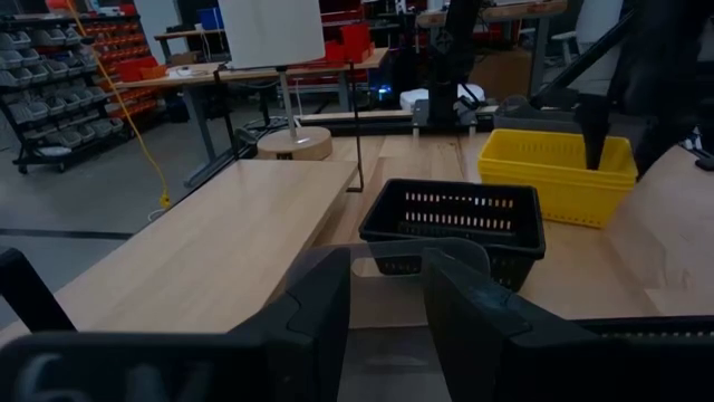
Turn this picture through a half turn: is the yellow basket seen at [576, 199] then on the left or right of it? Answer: Left
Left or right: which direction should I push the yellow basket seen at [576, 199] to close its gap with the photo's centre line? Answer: Left
